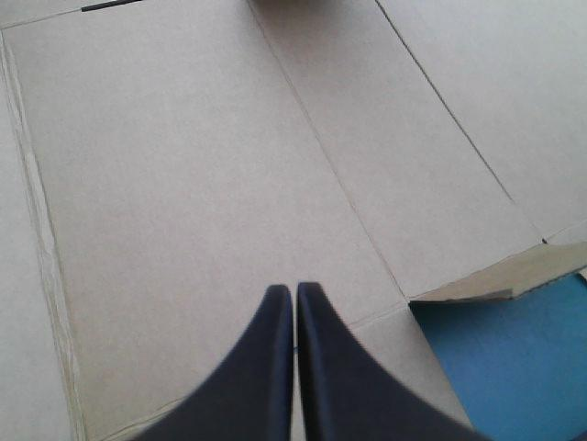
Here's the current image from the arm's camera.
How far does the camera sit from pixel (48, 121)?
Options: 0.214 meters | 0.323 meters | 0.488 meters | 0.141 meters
0.323 meters
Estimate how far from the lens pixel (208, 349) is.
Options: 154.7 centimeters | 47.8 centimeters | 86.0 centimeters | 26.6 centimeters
26.6 centimeters
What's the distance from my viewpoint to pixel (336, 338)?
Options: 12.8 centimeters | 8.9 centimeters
8.9 centimeters
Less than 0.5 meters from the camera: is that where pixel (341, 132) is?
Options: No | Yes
Yes
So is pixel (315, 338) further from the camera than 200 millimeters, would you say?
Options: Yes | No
No
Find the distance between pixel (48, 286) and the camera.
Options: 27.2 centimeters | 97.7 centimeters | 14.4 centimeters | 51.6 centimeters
27.2 centimeters
